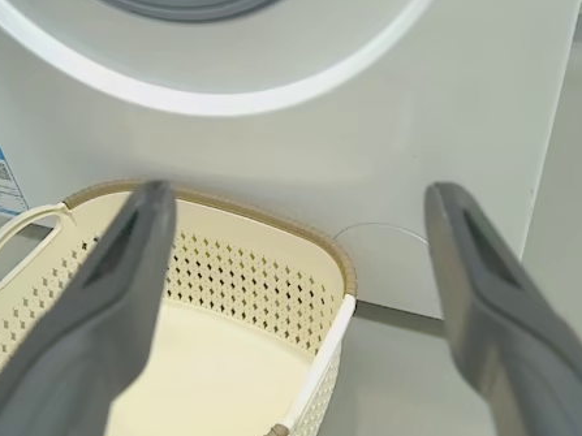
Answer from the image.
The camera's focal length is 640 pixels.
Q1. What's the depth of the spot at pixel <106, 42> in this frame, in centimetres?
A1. around 52.4 centimetres

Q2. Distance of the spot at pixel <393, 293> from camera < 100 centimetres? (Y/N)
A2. Y

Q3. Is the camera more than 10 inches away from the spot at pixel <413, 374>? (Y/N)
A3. Y

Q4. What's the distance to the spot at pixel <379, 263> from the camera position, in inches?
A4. around 22.4 inches

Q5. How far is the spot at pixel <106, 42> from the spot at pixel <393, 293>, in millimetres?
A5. around 337 millimetres

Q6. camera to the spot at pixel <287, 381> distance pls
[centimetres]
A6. around 57.6 centimetres

